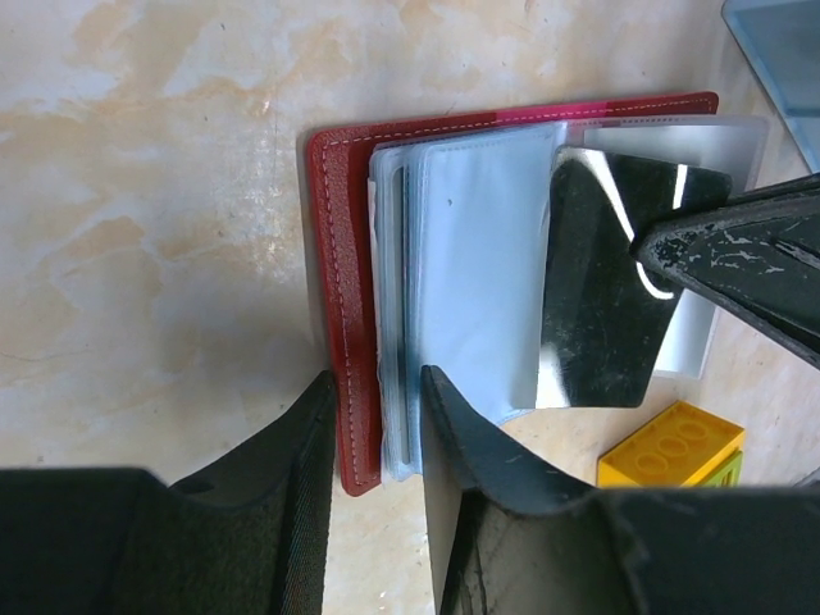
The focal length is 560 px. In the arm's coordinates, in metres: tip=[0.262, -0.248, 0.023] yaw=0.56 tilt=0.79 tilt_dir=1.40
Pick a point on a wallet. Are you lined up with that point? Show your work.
Wallet: at (338, 146)
Where the gripper would land if lowered straight down: (378, 378)
Error right in the image ~ -0.008 m
Error up in the image ~ 0.061 m
Image right, in the arm's axes = (cos(yaw), sin(yaw)) = (cos(0.56), sin(0.56)) = (0.847, 0.531)
Image up, in the arm's axes = (-sin(yaw), cos(yaw)) = (-0.531, 0.847)
Move = error right * image right + error up * image up = -0.008 * (0.847, 0.531) + 0.061 * (-0.531, 0.847) = (-0.039, 0.047) m
Target = tip + move = (0.262, -0.248) + (-0.039, 0.047) = (0.223, -0.201) m
Length of the move = sqrt((-0.039)**2 + 0.047**2) = 0.061 m
Lined up (within 0.02 m)? 0.061 >= 0.02, so no
